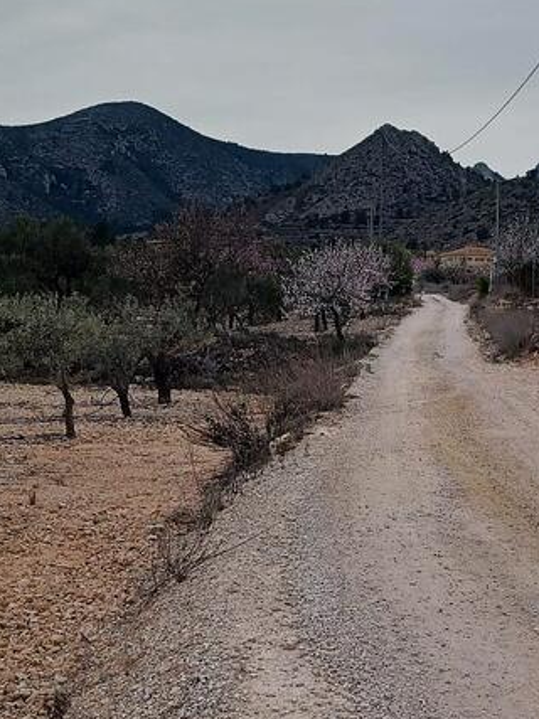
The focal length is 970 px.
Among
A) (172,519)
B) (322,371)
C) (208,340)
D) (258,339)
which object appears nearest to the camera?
(172,519)

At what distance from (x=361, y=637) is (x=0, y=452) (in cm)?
1310

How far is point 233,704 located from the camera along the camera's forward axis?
504 cm

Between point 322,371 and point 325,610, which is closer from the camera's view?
point 325,610

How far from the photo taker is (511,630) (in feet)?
19.7

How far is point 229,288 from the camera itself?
42911 mm

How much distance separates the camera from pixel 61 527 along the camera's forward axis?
11372 mm

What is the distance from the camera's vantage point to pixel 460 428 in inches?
612

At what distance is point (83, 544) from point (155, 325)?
15568 mm

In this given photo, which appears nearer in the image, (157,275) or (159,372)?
(159,372)

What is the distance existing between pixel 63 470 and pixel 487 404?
26.4 feet

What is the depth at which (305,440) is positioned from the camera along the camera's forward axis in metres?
15.3

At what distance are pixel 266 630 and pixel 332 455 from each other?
7.37 m

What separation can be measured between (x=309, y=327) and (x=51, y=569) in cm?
4241

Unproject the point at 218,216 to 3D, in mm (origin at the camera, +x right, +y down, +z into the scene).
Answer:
(-2182, -6489, 45873)

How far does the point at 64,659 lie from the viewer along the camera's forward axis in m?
7.02

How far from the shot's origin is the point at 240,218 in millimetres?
49857

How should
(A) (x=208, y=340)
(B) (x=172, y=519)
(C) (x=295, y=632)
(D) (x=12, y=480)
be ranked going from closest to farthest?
(C) (x=295, y=632) → (B) (x=172, y=519) → (D) (x=12, y=480) → (A) (x=208, y=340)

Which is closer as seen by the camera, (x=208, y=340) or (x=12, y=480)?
(x=12, y=480)

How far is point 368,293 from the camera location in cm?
5602

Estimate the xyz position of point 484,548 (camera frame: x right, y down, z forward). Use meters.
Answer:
(1.86, 1.64, 8.13)

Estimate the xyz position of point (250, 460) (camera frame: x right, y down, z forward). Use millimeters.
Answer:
(-232, 1392, 13257)

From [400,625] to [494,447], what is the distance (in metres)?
7.67
